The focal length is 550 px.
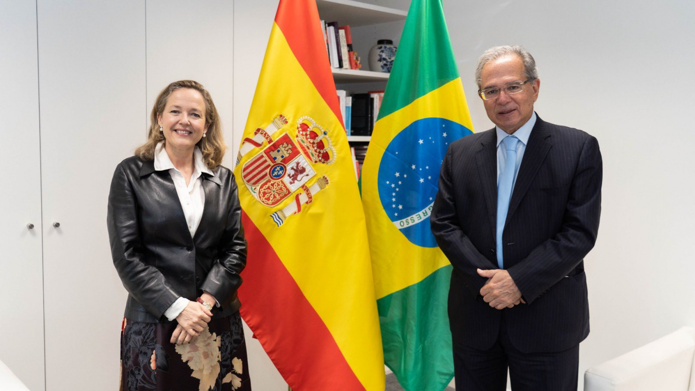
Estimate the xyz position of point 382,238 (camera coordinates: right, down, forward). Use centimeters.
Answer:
(15, 18, 228)

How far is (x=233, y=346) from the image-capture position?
185 centimetres

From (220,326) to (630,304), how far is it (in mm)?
1777

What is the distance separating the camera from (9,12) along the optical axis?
220cm

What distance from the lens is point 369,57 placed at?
3.38m

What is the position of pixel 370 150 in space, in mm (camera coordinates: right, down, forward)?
(98, -188, 2303)

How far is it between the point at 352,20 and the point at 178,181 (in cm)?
207

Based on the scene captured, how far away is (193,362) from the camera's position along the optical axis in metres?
1.73

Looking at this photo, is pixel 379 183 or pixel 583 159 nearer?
pixel 583 159

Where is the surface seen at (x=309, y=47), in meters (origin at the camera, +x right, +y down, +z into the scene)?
(-0.15, -0.59, 2.17)

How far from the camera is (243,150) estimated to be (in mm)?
2111

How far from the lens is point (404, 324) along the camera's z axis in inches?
90.1

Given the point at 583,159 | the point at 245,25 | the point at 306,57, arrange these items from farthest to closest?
the point at 245,25 → the point at 306,57 → the point at 583,159

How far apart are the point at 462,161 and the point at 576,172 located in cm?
36

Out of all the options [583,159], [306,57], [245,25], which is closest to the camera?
[583,159]

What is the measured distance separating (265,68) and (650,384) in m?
1.80

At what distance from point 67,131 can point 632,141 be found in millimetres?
2439

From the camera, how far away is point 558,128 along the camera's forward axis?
1714 millimetres

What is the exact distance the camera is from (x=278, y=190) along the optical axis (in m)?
2.12

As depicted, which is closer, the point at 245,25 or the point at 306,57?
the point at 306,57

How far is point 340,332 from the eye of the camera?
2137 mm

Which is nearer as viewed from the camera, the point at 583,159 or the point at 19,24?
the point at 583,159

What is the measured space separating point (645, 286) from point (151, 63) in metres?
2.42
